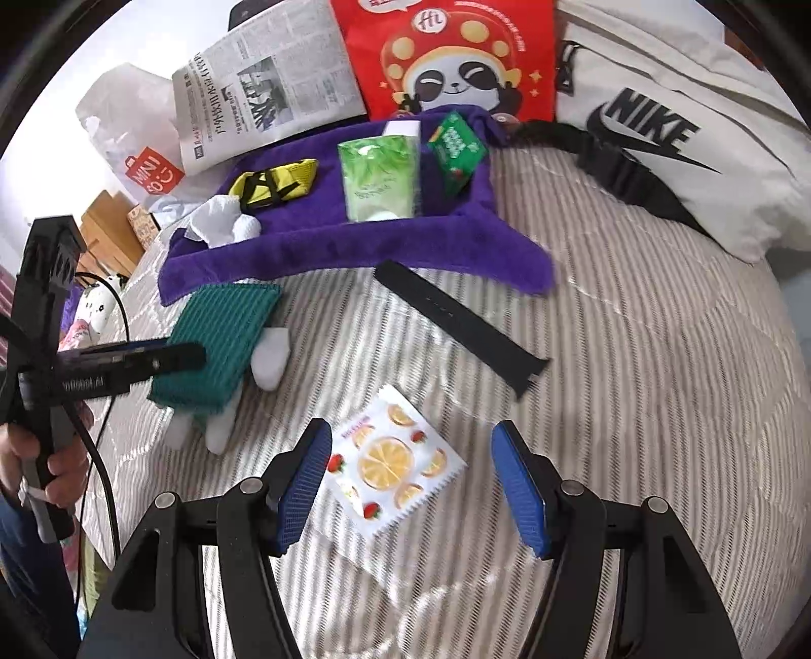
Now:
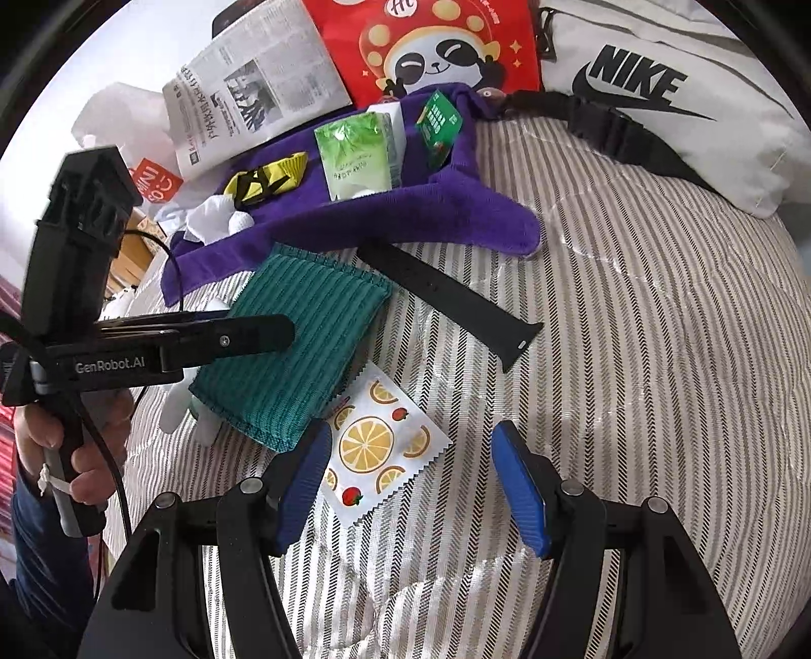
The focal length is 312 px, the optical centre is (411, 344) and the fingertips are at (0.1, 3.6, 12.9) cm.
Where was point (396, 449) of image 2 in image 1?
[415, 469]
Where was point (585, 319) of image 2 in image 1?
[588, 356]
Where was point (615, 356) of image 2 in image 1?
[611, 391]
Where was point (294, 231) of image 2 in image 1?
[310, 246]
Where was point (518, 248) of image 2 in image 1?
[531, 286]
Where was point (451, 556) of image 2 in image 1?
[469, 564]
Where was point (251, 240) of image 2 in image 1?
[260, 249]
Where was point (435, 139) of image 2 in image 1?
[452, 164]
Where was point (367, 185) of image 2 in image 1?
[388, 208]
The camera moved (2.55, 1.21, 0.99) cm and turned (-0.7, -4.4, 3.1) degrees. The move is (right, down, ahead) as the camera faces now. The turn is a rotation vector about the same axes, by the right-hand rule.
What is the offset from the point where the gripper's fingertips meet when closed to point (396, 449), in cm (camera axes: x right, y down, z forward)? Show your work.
Same point in image 1: (415, 469)
Lens distortion: small
With the camera's turn undone = (415, 469) rotated by (0.7, 4.4, -3.1) degrees = (446, 464)
Disparity in x = 446 - 396 = 50 px
Pixels from centre = 446 - 411 = 35 px
Depth = (focal length · move right - pixels from centre · move ahead) / disparity = (312 · 2.55 - 35 · 0.99) / 50 = (795.6 - 34.65) / 50 = 760.95 / 50 = 15.2 cm
Right of the camera ≈ -0.8 cm
Down from the camera ≈ 5.3 cm
Offset = (right, down, depth) - fingertips = (-0.8, 5.3, 15.2) - (0.1, 3.6, 12.9) = (-0.9, 1.7, 2.3) cm
Is that point where the fingertips would close? no
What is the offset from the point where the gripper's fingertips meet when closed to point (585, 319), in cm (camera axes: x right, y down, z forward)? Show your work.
Same point in image 1: (588, 356)
Lens distortion: too large to triangulate
Depth by eye ≈ 14.3 cm
Right of the camera ≈ 9.0 cm
Down from the camera ≈ -1.3 cm
Offset = (right, down, depth) - fingertips = (9.0, -1.3, 14.3) - (0.1, 3.6, 12.9) = (8.9, -4.9, 1.4) cm
Is that point where the fingertips would close? no
